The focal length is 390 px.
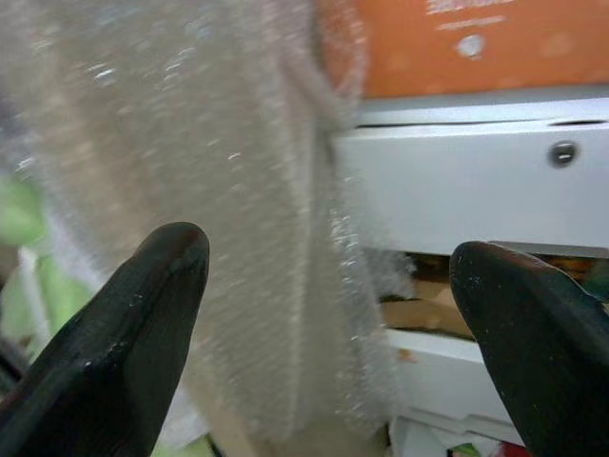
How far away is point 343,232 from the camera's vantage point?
1.276 feet

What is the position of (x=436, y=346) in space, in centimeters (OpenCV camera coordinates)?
(16.4, 15.1, 49.1)

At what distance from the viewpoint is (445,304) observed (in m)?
0.488

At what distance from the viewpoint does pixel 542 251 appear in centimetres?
37.8

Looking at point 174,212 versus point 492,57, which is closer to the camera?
point 174,212

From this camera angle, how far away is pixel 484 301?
0.087 metres

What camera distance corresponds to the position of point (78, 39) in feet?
0.510

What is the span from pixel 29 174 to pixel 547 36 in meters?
0.352

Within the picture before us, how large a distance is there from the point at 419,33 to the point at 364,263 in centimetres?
22.1

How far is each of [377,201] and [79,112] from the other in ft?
0.957

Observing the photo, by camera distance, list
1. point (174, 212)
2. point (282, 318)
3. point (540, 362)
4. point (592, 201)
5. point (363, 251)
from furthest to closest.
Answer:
1. point (363, 251)
2. point (592, 201)
3. point (282, 318)
4. point (174, 212)
5. point (540, 362)

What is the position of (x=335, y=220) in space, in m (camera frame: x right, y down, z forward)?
(0.027, -0.007, 0.377)

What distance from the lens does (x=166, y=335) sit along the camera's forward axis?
7.2 centimetres

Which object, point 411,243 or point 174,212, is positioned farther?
point 411,243

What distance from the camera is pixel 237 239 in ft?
0.747

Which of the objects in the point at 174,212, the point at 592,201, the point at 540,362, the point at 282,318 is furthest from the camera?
the point at 592,201

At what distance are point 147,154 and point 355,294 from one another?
0.274 meters

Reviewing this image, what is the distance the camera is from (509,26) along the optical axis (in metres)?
0.296

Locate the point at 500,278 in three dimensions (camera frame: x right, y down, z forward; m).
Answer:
(0.040, 0.011, 0.080)

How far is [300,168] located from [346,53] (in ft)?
0.416

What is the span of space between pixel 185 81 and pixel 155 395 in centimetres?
15.5

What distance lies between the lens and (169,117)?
18.5 cm

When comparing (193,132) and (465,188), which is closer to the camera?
(193,132)
